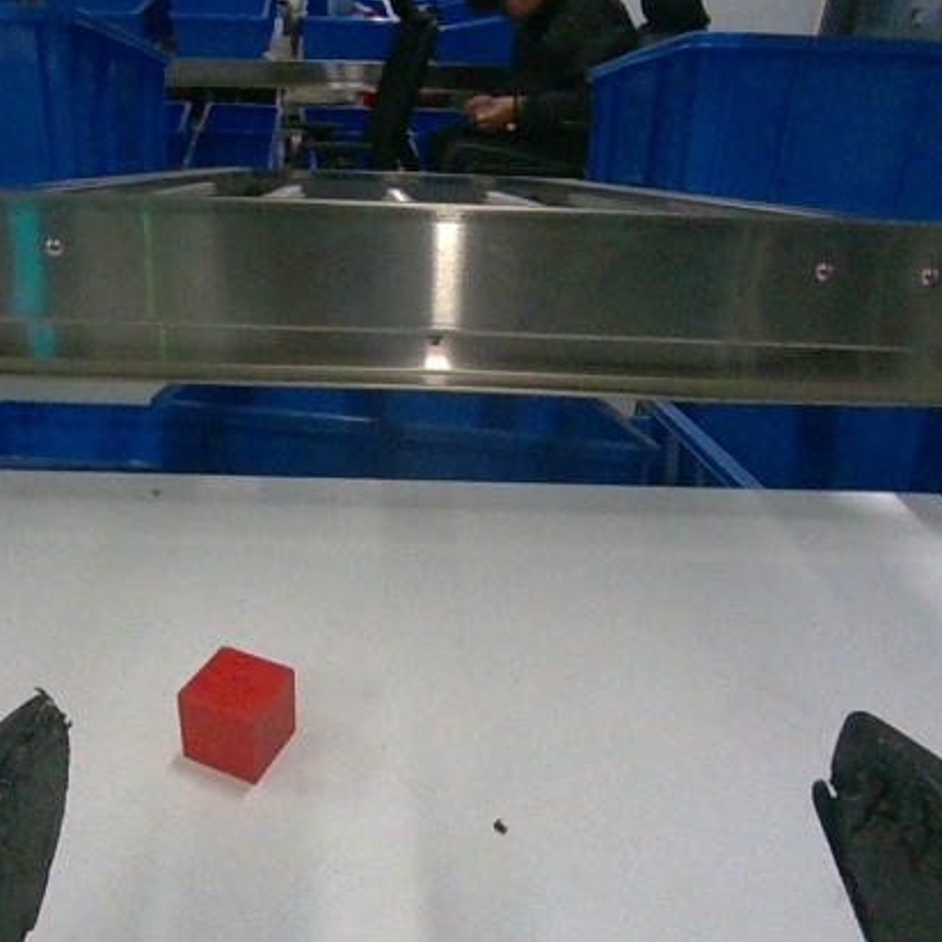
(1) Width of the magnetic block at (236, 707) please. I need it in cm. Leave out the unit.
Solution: 4.9
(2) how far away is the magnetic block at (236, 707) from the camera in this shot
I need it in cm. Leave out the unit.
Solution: 35.6
